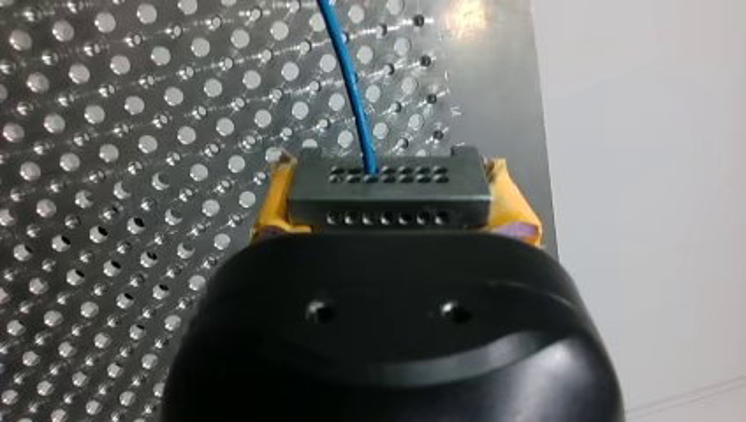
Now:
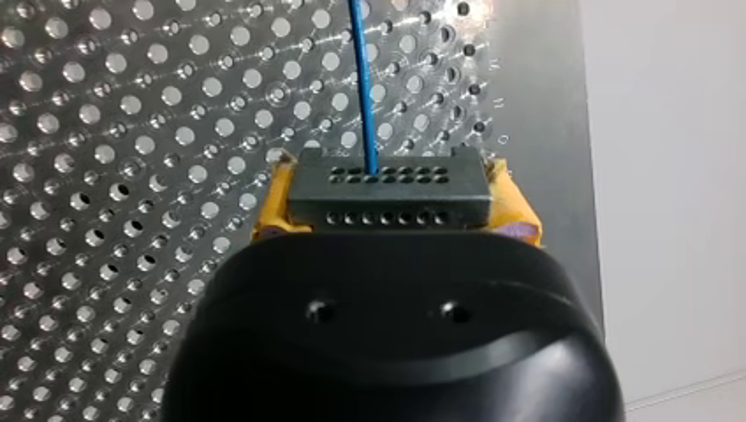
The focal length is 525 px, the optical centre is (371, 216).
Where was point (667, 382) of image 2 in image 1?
[656, 393]
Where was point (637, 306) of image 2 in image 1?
[625, 319]
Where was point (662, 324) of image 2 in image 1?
[650, 336]
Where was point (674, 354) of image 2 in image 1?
[663, 366]
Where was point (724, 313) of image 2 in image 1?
[711, 325]
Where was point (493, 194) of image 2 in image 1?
on the gripper
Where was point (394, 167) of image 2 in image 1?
on the gripper
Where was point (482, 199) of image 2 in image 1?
on the gripper
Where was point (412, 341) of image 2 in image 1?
on the gripper
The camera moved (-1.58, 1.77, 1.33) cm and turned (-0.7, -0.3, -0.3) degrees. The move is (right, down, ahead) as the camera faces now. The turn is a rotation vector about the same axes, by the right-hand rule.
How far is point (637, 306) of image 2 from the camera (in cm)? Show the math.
Same point in image 1: (625, 319)
Lens distortion: small
Corrected for the turn = (625, 319) rotated by (0.7, 0.3, 0.3) degrees = (627, 314)
Disparity in x = 627 - 637 = -10 px
Pixels from centre = 627 - 371 = 256 px
Depth = (focal length × move right - pixels from centre × move ahead) / disparity = (525 × (-1.58) - 256 × 1.33) / (-10) = (-829.5 - 340.48) / (-10) = -1169.98 / (-10) = 117.0 cm
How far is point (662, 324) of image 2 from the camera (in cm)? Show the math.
Same point in image 1: (650, 336)
Lens distortion: small
Corrected for the turn = (650, 336) rotated by (0.7, 0.3, 0.3) degrees = (652, 331)
Disparity in x = 652 - 662 = -10 px
Pixels from centre = 652 - 371 = 281 px
Depth = (focal length × move right - pixels from centre × move ahead) / disparity = (525 × (-1.58) - 281 × 1.33) / (-10) = (-829.5 - 373.73) / (-10) = -1203.23 / (-10) = 120.3 cm
